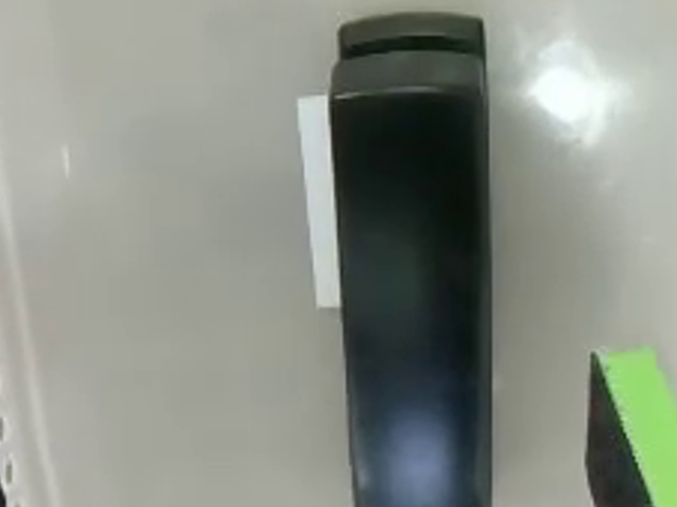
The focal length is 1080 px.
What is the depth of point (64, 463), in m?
0.27
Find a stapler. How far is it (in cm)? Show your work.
Pixel: (410, 296)
Endpoints: (337, 292), (489, 289)
Size in the image = sqrt((489 - 337)^2 + (292 - 289)^2) = 152 px
Real size ≈ 2.9 cm
Depth = focal length * real size / size in the image = 1080 * 2.9 / 152 = 20.6 cm
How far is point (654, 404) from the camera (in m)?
0.12
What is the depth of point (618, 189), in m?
0.24
